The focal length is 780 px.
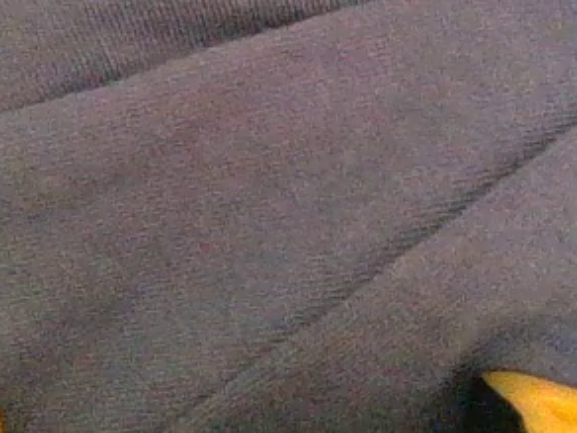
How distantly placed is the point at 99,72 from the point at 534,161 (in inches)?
2.06

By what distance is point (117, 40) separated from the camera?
89mm

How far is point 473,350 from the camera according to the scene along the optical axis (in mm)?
91

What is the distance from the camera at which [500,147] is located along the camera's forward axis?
0.09m

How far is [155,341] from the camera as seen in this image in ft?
0.30

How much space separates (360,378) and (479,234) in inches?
0.82

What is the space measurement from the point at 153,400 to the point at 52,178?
2.8 cm

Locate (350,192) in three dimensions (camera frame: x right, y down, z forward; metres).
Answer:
(0.007, -0.003, 0.094)

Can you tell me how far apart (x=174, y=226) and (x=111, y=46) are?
0.075 feet

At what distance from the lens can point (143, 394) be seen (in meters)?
0.09

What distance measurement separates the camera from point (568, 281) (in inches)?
3.60

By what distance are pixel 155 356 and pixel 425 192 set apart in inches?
1.44

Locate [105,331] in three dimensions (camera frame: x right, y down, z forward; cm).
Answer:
(-2.1, 1.3, 9.1)

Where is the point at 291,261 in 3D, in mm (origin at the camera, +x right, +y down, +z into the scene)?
(0, 5, 92)

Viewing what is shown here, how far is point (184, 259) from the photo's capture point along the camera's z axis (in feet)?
0.30

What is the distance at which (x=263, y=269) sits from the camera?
92 millimetres

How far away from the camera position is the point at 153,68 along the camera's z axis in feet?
0.30
